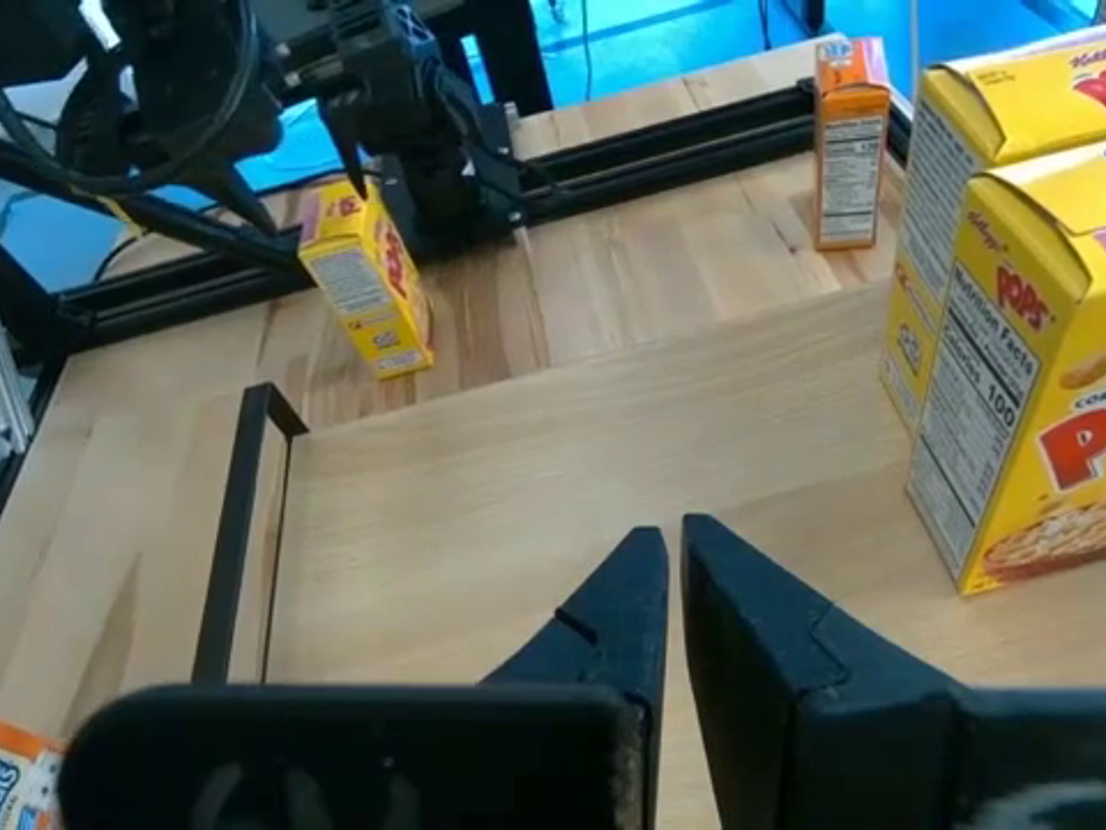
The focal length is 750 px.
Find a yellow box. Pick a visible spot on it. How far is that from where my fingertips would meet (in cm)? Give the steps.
Where the fingertips would meet: pixel (672, 542), depth: about 10.9 cm
Yellow box: pixel (369, 275), depth: about 48.2 cm
Forward = object depth - fingertip depth = 48.2 - 10.9 = 37.3 cm
Right of the fingertips: about -15.9 cm
Down from the fingertips: about -10.8 cm
Total distance = sqrt(forward^2 + right^2 + down^2) = sqrt(37.3^2 + (-15.9)^2 + (-10.8)^2) = 42.0 cm
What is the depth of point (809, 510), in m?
0.26
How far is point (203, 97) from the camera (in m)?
0.33
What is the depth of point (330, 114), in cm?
40.1
